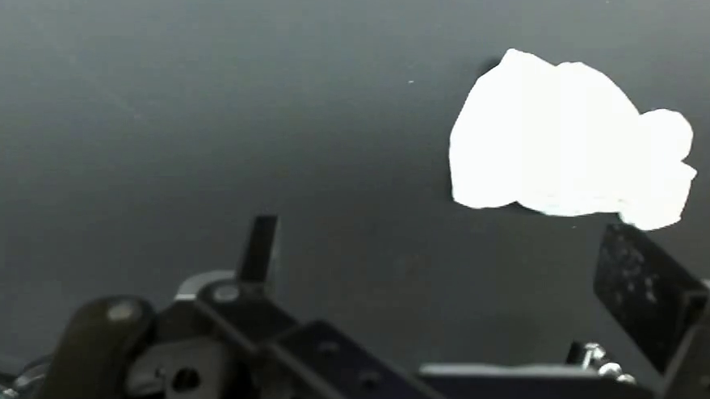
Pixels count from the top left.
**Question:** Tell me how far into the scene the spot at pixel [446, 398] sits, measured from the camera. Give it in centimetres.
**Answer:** 8.9 cm

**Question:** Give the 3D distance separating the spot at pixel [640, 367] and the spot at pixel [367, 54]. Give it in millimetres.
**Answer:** 445 mm

